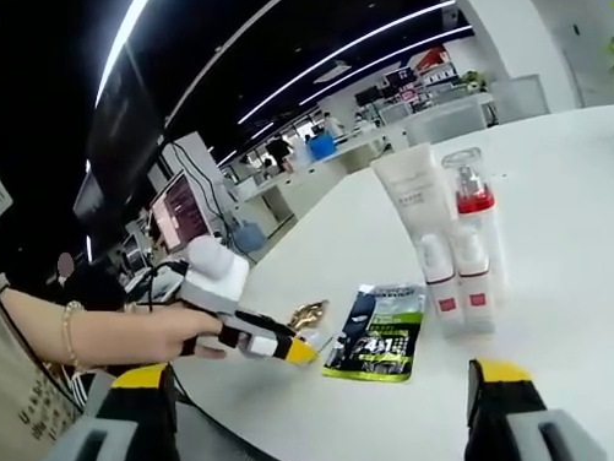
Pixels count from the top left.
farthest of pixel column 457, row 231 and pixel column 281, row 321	pixel column 281, row 321
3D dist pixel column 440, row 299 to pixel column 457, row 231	0.066 m
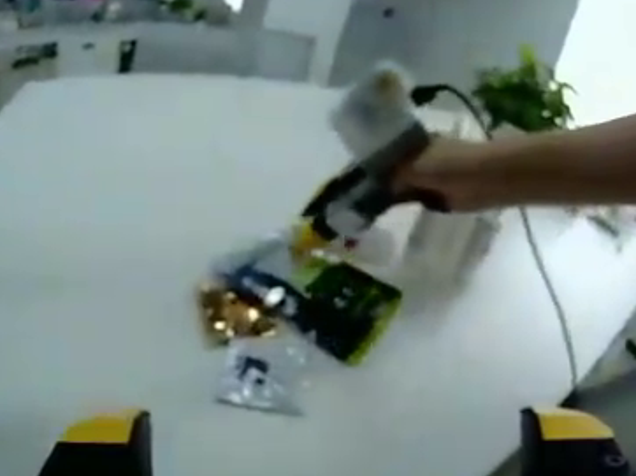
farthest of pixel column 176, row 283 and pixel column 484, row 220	pixel column 484, row 220
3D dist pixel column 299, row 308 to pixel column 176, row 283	0.112 m
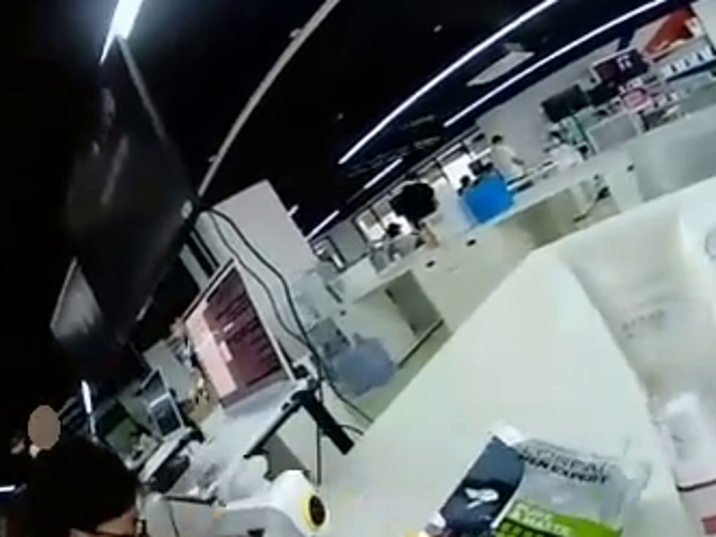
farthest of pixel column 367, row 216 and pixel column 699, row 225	pixel column 367, row 216
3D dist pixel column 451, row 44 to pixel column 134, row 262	4.422 m
